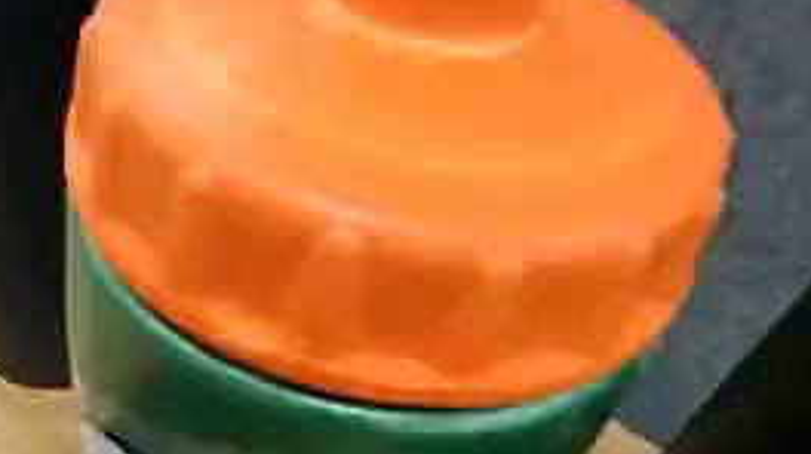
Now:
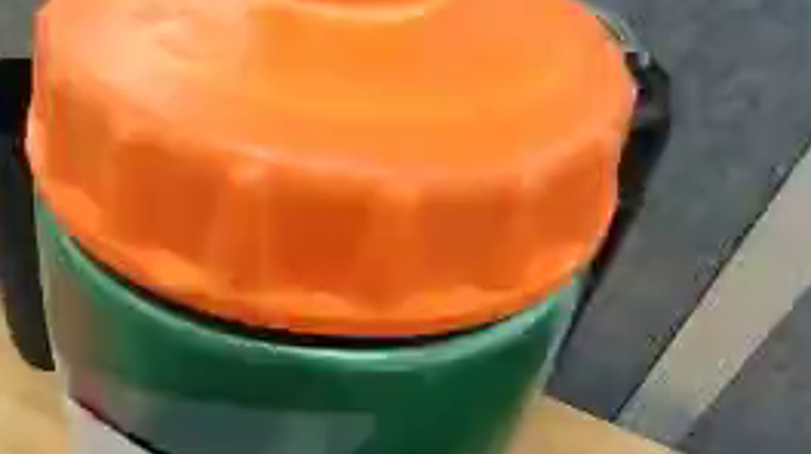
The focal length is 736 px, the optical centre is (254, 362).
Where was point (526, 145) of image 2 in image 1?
moved
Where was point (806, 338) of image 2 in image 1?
out of view
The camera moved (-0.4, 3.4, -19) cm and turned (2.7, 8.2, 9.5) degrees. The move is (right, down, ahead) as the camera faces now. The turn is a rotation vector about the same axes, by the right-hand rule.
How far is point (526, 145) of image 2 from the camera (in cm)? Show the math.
In image 1: it moved, so can't triangulate
Depth ≈ 6.3 cm
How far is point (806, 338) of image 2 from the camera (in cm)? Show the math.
In image 1: out of view, so can't triangulate
Depth ≈ 41.7 cm
